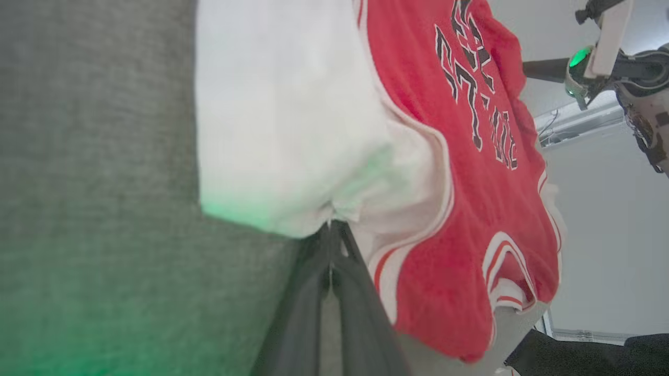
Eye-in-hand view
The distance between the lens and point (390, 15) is 144 millimeters.
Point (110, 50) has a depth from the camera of 63 millimeters.
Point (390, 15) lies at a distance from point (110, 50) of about 136 millimeters.
